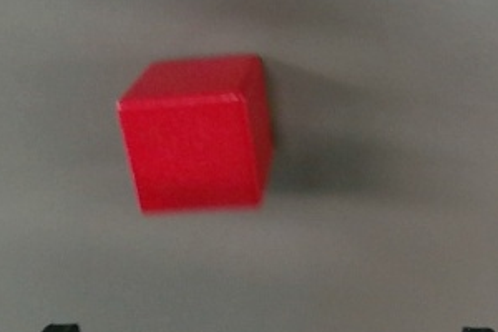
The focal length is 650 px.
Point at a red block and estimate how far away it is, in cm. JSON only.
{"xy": [195, 135], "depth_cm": 23.9}
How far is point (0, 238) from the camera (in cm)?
31.4
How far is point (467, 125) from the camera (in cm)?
28.5
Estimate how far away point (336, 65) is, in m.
0.278
